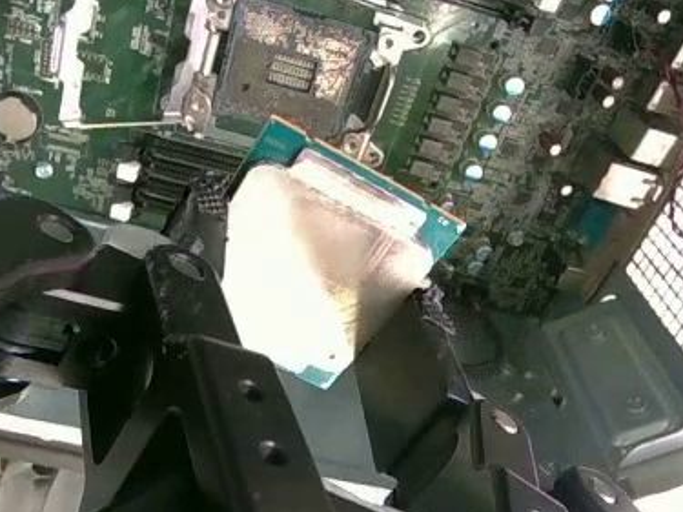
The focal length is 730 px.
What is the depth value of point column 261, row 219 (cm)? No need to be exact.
14 cm

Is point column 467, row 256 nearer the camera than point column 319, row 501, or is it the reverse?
Point column 319, row 501

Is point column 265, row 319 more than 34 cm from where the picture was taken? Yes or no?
No

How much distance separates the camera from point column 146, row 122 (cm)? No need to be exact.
32 cm

